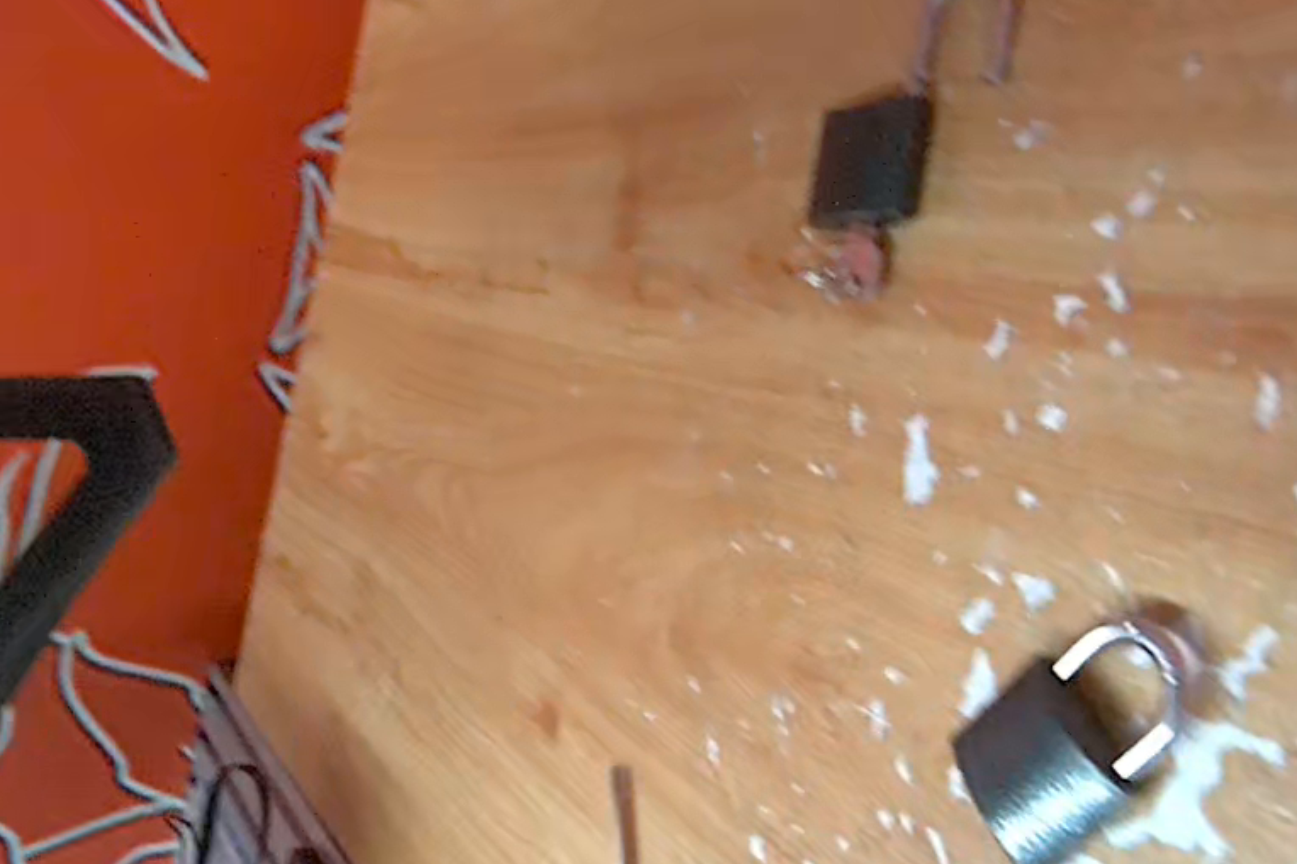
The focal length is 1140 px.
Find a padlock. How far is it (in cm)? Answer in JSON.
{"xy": [1044, 766], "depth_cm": 22.6}
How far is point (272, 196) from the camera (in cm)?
69.0
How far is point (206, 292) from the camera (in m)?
0.683
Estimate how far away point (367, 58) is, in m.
0.632
